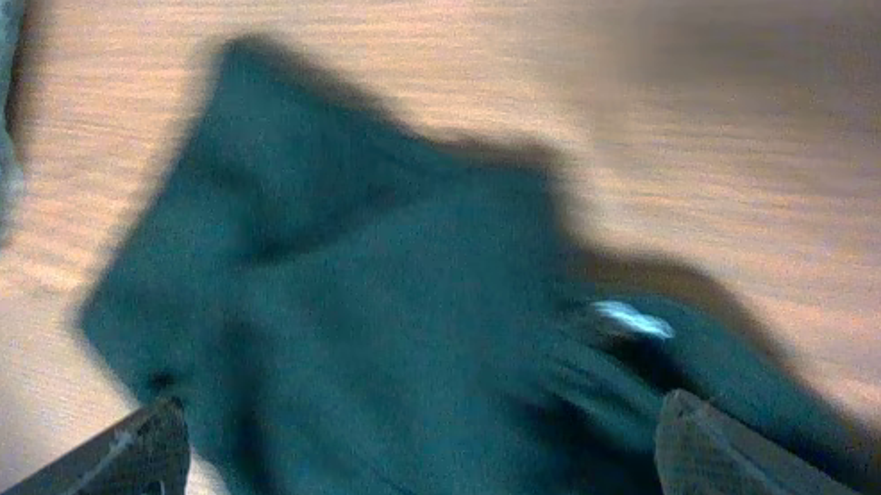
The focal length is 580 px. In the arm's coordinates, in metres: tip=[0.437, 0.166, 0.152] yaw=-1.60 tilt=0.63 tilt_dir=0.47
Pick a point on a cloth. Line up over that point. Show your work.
Cloth: at (420, 385)
Spot straight below the gripper: (540, 355)
Offset right in the image ≈ -0.051 m
Offset up in the image ≈ -0.014 m
Image right, in the arm's axes = (cos(yaw), sin(yaw)) = (cos(-1.60), sin(-1.60)) = (-0.029, -1.000)
Image up, in the arm's axes = (-sin(yaw), cos(yaw)) = (1.000, -0.029)
Move = offset right · image right + offset up · image up = -0.051 · (-0.029, -1.000) + (-0.014) · (1.000, -0.029) = (-0.013, 0.051) m
New position = tip + move = (0.437, 0.166) + (-0.013, 0.051) = (0.424, 0.217) m
Length of the move = √((-0.013)² + 0.051²) = 0.053 m
Lined up before moving (within 0.02 m)? 0.053 ≥ 0.02, so no
